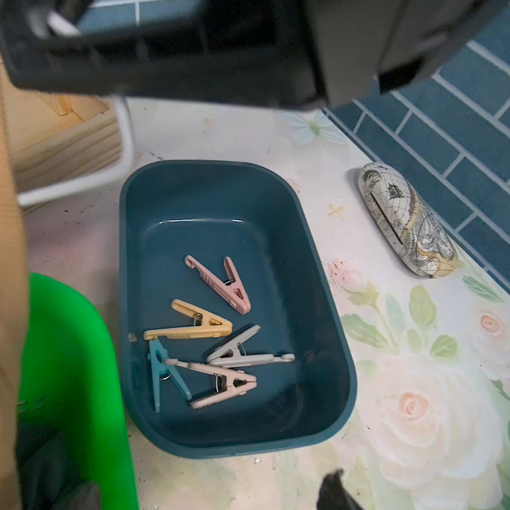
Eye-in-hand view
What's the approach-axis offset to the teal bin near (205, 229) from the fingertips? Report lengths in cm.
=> 28.1
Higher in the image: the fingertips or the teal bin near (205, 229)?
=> The teal bin near (205, 229).
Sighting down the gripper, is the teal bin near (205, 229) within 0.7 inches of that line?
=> Yep.
